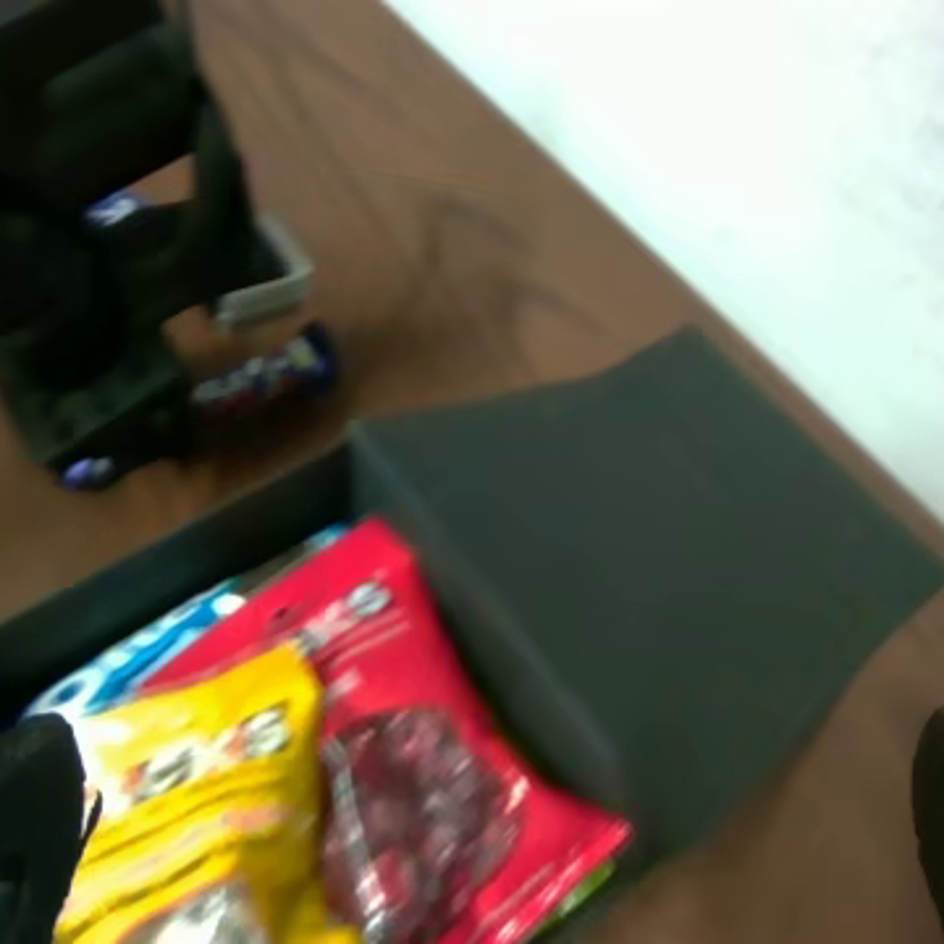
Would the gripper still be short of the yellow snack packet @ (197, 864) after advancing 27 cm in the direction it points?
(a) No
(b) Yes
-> (a)
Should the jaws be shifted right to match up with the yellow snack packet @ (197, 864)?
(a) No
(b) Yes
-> (a)
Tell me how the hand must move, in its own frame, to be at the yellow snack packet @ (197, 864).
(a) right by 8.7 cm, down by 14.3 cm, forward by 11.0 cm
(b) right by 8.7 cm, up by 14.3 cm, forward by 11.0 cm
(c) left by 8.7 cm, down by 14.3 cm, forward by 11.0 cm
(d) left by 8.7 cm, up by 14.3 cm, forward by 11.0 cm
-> (c)
